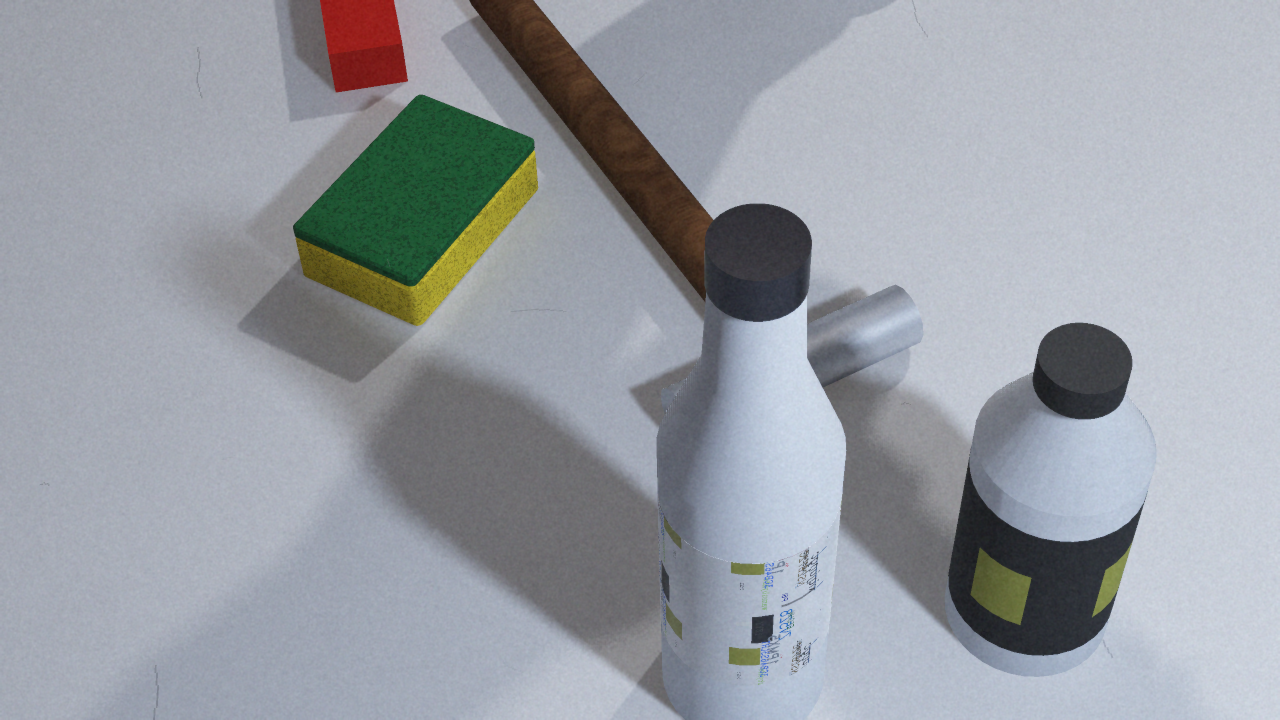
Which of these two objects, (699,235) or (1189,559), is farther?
(699,235)

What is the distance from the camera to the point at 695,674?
2.221ft

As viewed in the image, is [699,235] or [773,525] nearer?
[773,525]

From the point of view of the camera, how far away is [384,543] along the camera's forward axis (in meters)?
0.761

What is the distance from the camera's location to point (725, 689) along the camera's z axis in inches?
26.57

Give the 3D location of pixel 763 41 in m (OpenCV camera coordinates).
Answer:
(0.060, -0.155, 0.946)

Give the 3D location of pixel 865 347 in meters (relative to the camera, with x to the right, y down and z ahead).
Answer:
(0.092, -0.005, 0.793)

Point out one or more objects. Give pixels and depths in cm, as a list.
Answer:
- bottle (749, 487): 58.9 cm

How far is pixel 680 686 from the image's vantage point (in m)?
0.693

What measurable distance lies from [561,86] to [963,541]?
317 millimetres

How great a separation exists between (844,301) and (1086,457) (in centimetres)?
22.1

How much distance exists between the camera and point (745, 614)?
63.6cm

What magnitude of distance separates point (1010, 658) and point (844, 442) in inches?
5.76

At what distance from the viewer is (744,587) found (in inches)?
24.56

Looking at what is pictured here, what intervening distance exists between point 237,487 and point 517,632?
0.135m

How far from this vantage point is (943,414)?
31.33 inches

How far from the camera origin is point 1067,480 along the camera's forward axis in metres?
0.634
